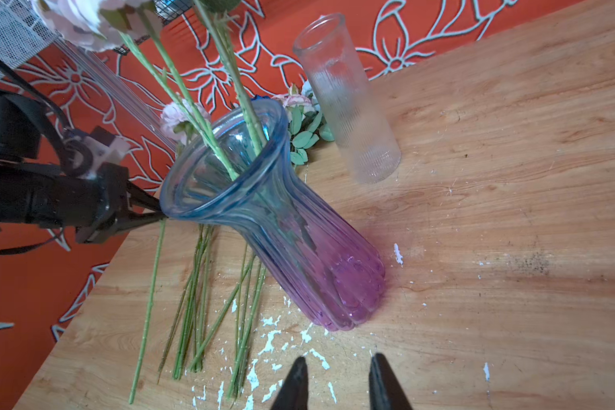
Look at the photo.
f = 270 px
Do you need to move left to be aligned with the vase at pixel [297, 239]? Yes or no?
Yes.
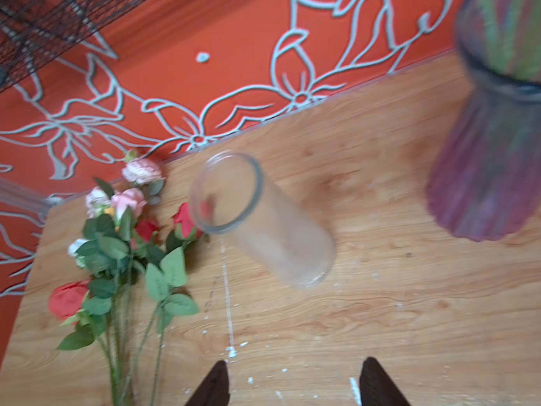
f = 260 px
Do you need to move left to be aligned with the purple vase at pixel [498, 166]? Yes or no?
No.
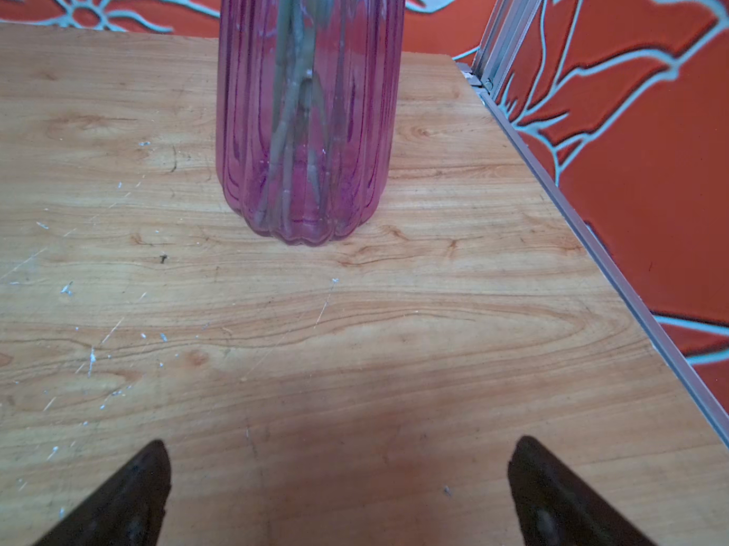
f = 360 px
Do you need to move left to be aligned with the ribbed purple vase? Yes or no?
Yes.
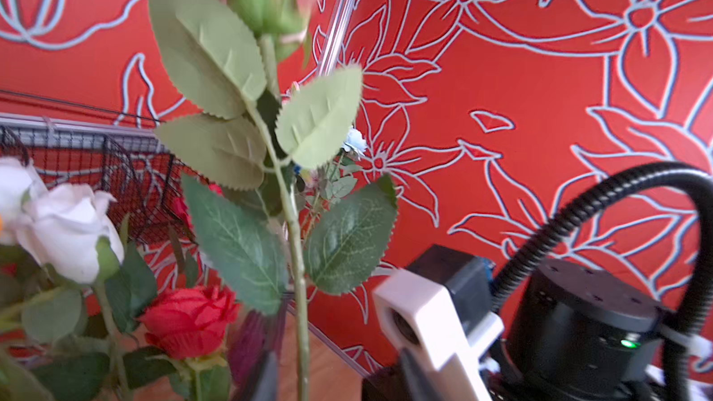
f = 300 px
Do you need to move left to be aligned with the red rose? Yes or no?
Yes.
